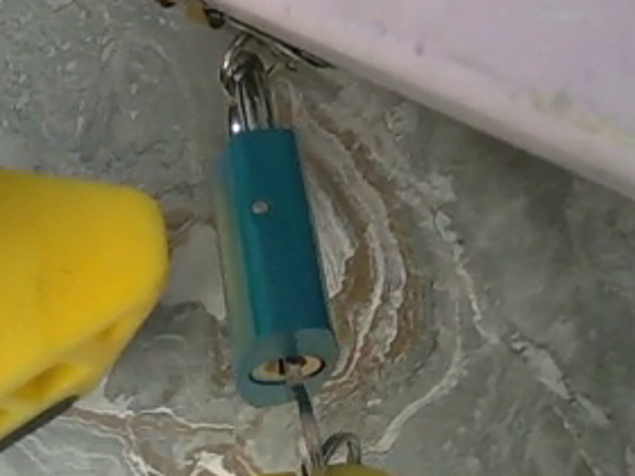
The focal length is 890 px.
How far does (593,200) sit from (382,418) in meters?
0.05

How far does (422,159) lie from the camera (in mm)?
142

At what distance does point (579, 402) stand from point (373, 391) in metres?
0.03

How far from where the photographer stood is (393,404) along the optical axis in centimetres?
13.7

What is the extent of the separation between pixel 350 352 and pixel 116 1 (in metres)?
0.12

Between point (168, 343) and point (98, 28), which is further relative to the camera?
point (98, 28)

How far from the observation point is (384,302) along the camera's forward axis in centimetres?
14.2

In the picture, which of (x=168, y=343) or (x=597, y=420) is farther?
(x=168, y=343)

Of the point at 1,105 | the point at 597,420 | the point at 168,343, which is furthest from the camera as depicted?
the point at 1,105

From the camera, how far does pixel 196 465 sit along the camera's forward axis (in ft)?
0.53

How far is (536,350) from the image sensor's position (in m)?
0.12

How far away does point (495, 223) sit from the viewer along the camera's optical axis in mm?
131

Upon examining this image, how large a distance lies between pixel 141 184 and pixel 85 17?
0.06m

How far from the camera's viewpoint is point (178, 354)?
173 millimetres

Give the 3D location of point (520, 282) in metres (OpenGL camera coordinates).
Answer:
(0.029, -0.006, -0.127)

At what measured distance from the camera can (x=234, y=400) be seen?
0.525 feet

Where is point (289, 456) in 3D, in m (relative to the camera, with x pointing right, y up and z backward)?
(-0.005, -0.036, -0.148)
